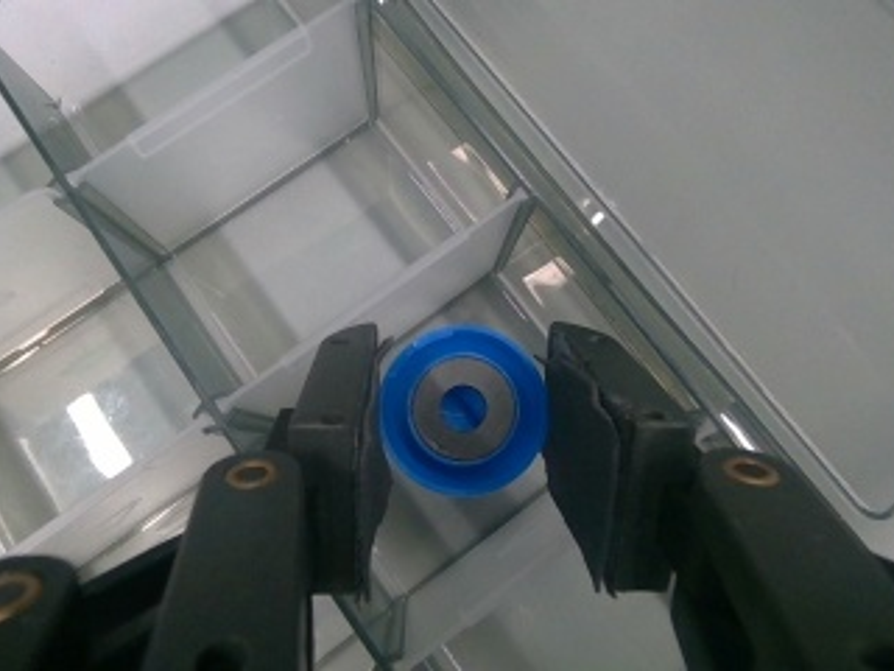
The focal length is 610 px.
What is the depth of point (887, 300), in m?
0.14
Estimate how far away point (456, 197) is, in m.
0.14
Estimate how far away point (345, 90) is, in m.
0.13
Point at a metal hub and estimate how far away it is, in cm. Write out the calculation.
Location: (462, 370)
Edges: (441, 364), (487, 456)
Apparent span = √((487 − 441)² + (456 − 364)²) = 103 px
True span ≈ 1.5 cm
Distance = focal length × true span / apparent span = 610 × 1.5 / 103 = 8.9 cm
